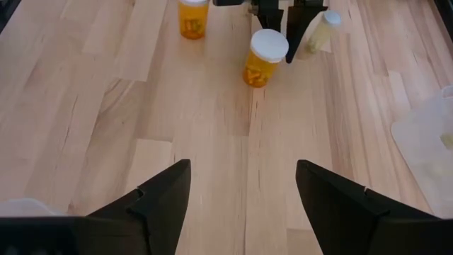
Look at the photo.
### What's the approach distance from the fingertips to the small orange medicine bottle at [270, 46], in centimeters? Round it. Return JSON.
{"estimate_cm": 19}

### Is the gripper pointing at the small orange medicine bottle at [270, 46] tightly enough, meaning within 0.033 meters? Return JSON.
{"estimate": false}

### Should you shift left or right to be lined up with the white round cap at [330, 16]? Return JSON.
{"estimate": "right"}

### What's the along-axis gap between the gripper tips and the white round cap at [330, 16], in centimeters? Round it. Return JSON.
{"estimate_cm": 25}

